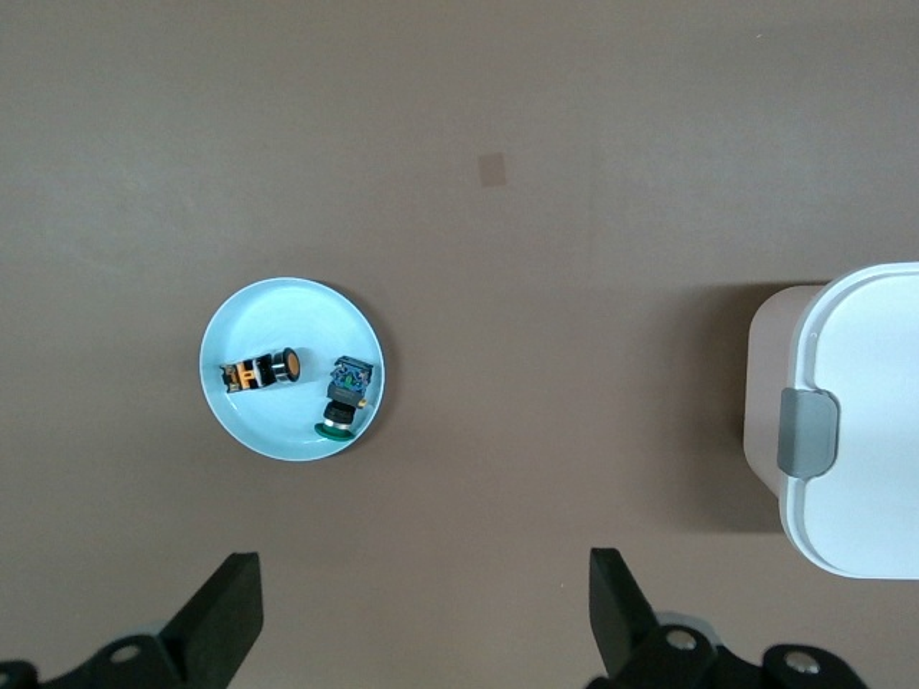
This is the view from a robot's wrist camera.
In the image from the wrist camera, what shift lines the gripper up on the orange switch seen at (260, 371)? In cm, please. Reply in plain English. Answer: Jog 18.3 centimeters to the left and 1.1 centimeters up.
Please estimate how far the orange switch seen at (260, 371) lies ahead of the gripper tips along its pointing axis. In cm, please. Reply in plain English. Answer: I'd say 36.4 centimeters.
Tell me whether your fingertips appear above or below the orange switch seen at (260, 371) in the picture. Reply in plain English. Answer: The fingertips appear below the orange switch seen at (260, 371) in the picture.
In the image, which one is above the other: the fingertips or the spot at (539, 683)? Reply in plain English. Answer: The fingertips appear above the spot at (539, 683) in the image.
